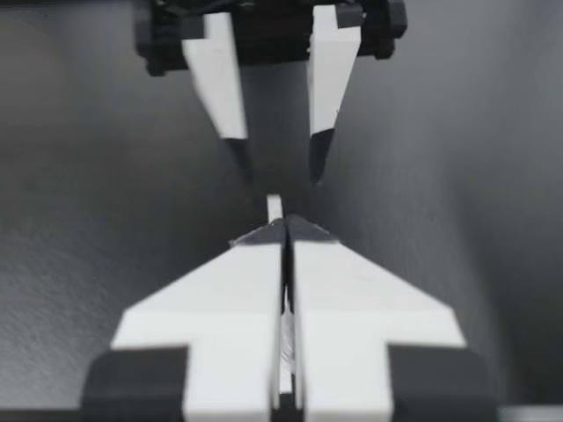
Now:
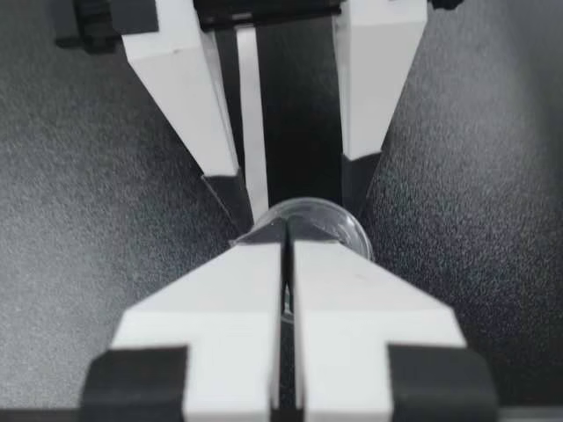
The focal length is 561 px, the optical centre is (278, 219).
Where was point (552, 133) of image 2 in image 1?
[486, 251]
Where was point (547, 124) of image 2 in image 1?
[482, 246]
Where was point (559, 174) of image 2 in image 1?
[490, 278]
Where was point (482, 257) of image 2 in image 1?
hidden
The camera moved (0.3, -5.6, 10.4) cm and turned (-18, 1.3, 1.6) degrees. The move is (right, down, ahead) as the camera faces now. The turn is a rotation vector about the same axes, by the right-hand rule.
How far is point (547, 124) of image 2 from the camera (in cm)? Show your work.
Match in image 1: (482, 246)
Lens distortion: small
Without the rotation = (482, 246) rotated by (18, -1.3, -1.6) degrees = (473, 61)
Shift in x = 473 - 547 = -74 px
Pixels from centre = 473 - 278 = 195 px
Depth = (focal length × move right - pixels from centre × move ahead) / shift = (561 × 0.3 - 195 × 10.4) / (-74) = (168.3 - 2028) / (-74) = -1859.7 / (-74) = 25.1 cm
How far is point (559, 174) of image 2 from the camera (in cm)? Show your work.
Match in image 1: (490, 278)
Lens distortion: small
Without the rotation = (490, 278) rotated by (18, -1.3, -1.6) degrees = (478, 94)
Shift in x = 478 - 559 = -81 px
Pixels from centre = 478 - 278 = 200 px
Depth = (focal length × move right - pixels from centre × move ahead) / shift = (561 × 0.3 - 200 × 10.4) / (-81) = (168.3 - 2080) / (-81) = -1911.7 / (-81) = 23.6 cm
